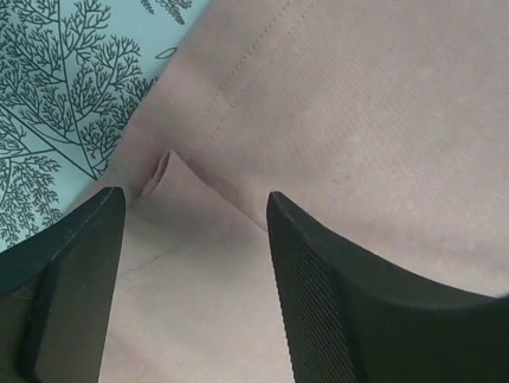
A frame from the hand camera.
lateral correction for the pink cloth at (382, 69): Right 62 millimetres.
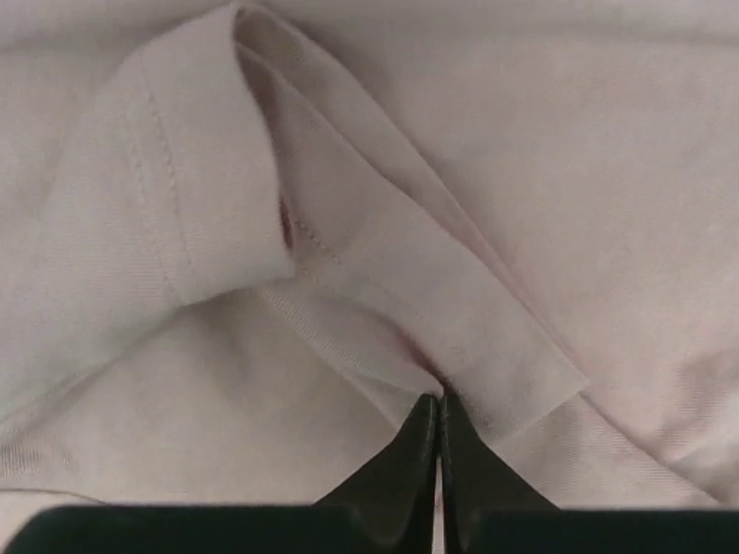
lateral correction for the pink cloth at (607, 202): Right 41 millimetres.
